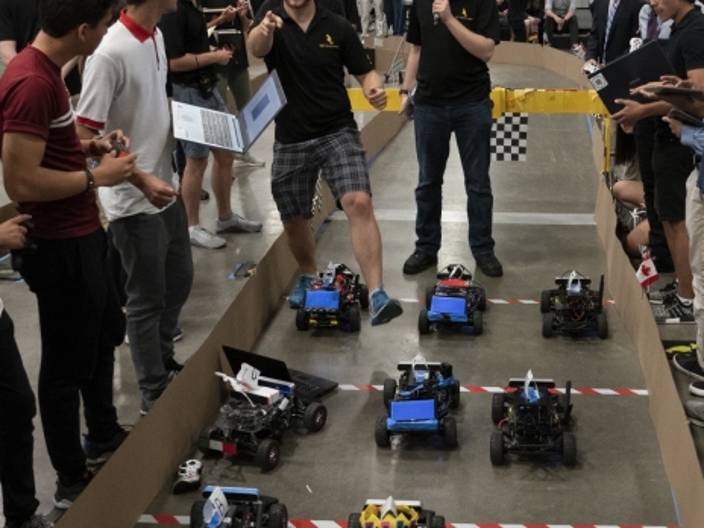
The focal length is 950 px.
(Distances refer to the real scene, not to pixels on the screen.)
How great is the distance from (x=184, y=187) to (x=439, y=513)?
3082mm

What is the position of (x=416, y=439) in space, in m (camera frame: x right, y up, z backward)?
(0.27, -0.72, -3.94)

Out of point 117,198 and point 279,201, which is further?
point 279,201

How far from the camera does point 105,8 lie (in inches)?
123

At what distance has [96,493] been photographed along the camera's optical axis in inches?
124

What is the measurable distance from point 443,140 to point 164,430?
2.53 m

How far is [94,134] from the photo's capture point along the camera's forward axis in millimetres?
3657

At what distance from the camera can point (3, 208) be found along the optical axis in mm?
6330

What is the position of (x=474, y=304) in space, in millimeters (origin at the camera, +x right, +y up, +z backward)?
(632, -206, -4876)

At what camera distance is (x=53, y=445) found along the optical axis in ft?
11.0

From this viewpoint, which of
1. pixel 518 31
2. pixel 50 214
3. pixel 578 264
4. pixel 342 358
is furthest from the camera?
pixel 518 31

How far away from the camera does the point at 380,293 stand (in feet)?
16.2

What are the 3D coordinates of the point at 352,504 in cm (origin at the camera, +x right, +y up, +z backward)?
(1, -88, -355)

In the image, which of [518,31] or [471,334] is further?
[518,31]

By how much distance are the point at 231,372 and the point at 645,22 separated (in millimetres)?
3657

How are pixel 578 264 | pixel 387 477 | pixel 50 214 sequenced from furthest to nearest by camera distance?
pixel 578 264, pixel 387 477, pixel 50 214

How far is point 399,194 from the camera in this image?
7.40 meters

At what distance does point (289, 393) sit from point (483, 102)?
226 centimetres

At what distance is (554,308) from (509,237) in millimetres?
1543

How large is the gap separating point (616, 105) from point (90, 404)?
8.23 ft

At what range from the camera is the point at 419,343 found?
482 centimetres

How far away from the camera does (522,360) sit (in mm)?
4592
